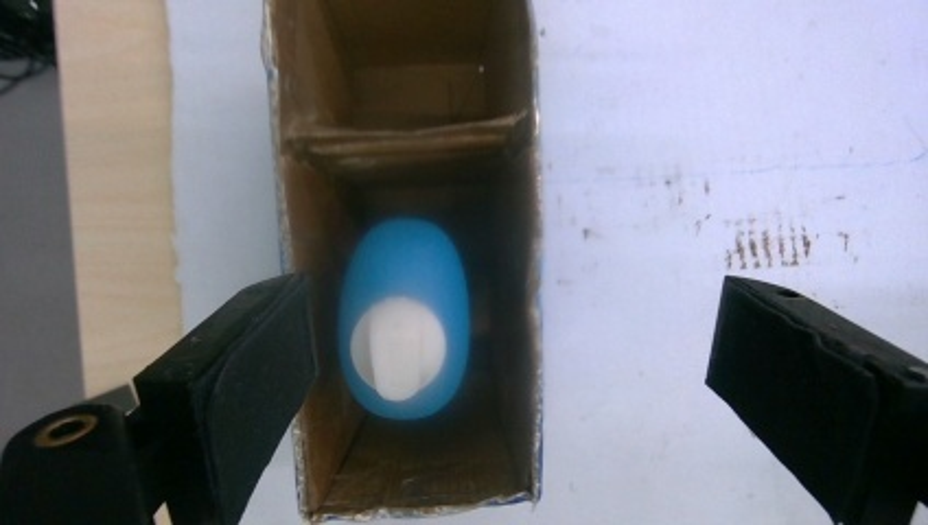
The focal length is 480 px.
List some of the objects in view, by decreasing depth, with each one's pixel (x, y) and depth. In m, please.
cardboard box: [381, 108], 0.347 m
blue and white bottle: [403, 305], 0.167 m

